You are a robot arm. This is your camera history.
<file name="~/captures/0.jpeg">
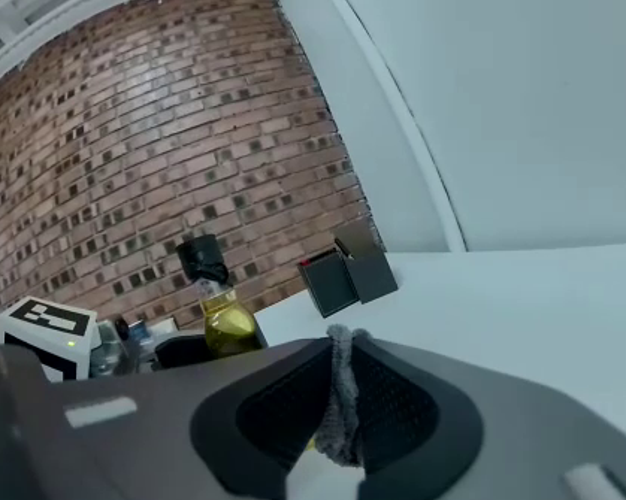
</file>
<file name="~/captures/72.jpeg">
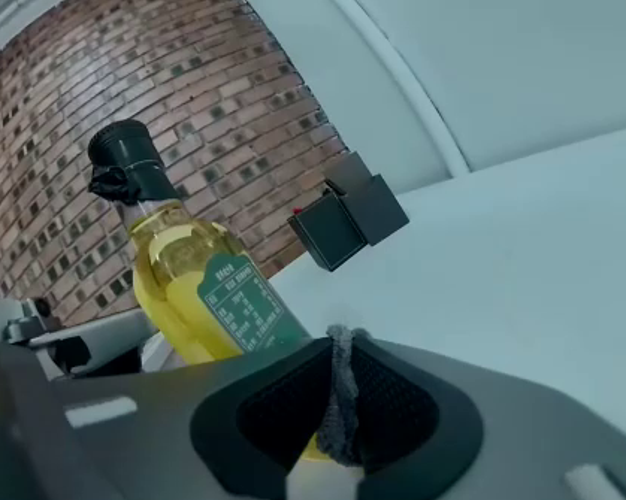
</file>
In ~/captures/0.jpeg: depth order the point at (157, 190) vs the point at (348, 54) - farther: the point at (157, 190)
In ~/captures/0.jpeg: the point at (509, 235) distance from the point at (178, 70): 1226 mm
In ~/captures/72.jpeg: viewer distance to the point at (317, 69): 596 mm
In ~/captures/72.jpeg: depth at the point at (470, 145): 363 mm
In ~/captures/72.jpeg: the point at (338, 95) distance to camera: 602 mm
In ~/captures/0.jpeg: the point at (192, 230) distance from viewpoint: 742 mm
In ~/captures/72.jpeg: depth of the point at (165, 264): 87 mm
